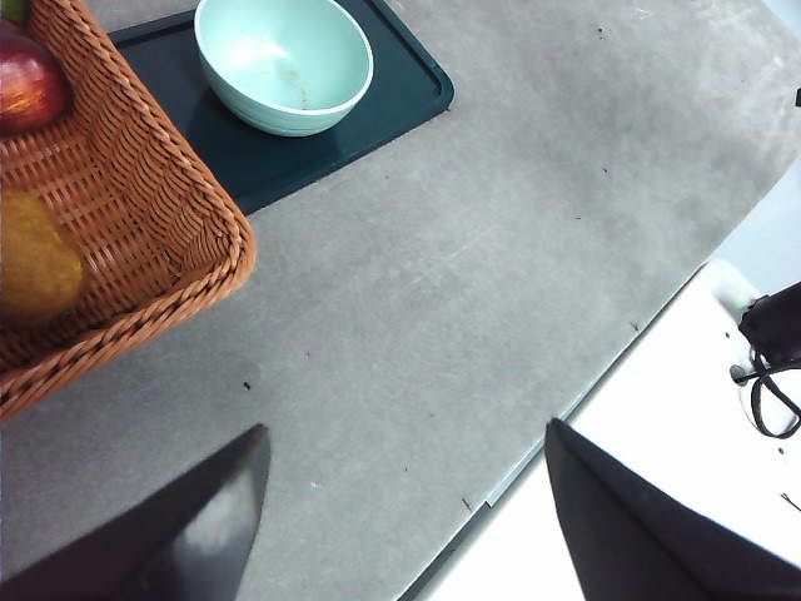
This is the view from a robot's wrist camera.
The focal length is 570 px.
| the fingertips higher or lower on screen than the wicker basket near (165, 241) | lower |
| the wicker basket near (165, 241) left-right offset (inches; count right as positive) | -6 |
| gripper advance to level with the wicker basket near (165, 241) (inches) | 9 |
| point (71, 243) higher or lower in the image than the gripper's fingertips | higher |
